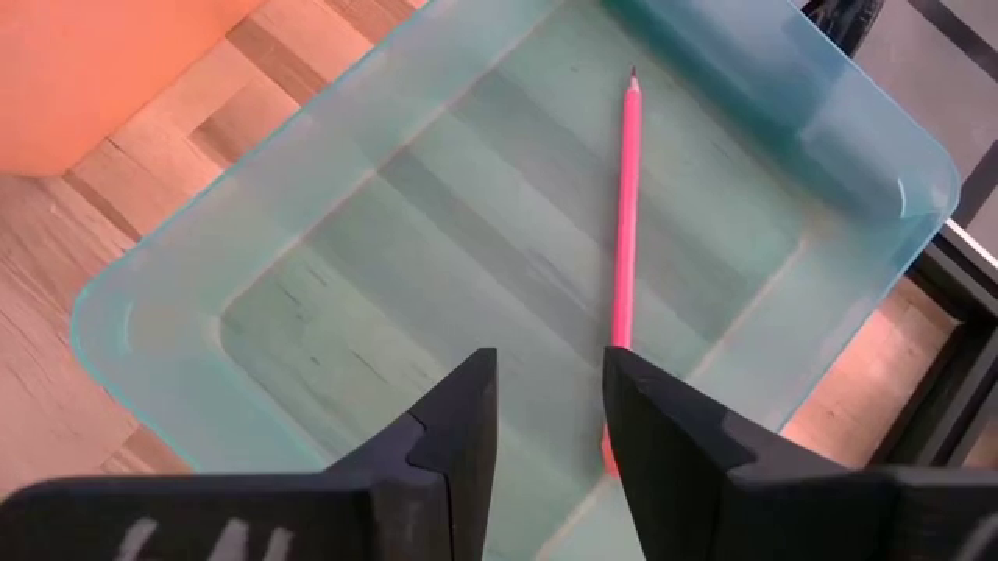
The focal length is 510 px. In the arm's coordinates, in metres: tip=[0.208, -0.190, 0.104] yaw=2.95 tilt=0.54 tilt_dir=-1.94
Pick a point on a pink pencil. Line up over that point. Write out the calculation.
Pink pencil: at (626, 218)
Spot straight below the gripper: (506, 366)
Error right in the picture ≈ 0.056 m
Error up in the picture ≈ 0.069 m
Picture right, in the arm's axes = (cos(yaw), sin(yaw)) = (cos(2.95), sin(2.95)) = (-0.982, 0.190)
Picture up, in the arm's axes = (-sin(yaw), cos(yaw)) = (-0.190, -0.982)
Move = error right × picture right + error up × picture up = 0.056 × (-0.982, 0.190) + 0.069 × (-0.190, -0.982) = (-0.068, -0.057) m
New position = tip + move = (0.208, -0.190) + (-0.068, -0.057) = (0.140, -0.247) m
Distance to move = √((-0.068)² + (-0.057)²) = 0.089 m
Lined up already (within 0.02 m)? 0.089 ≥ 0.02, so no
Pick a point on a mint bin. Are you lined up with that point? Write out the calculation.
Mint bin: at (234, 267)
Spot straight below the gripper: (506, 366)
Error right in the picture ≈ -0.117 m
Error up in the picture ≈ 0.040 m
Picture right, in the arm's axes = (cos(yaw), sin(yaw)) = (cos(2.95), sin(2.95)) = (-0.982, 0.190)
Picture up, in the arm's axes = (-sin(yaw), cos(yaw)) = (-0.190, -0.982)
Move = error right × picture right + error up × picture up = -0.117 × (-0.982, 0.190) + 0.040 × (-0.190, -0.982) = (0.107, -0.062) m
New position = tip + move = (0.208, -0.190) + (0.107, -0.062) = (0.315, -0.252) m
Distance to move = √(0.107² + (-0.062)²) = 0.124 m
Lined up (within 0.02 m)? 0.124 ≥ 0.02, so no
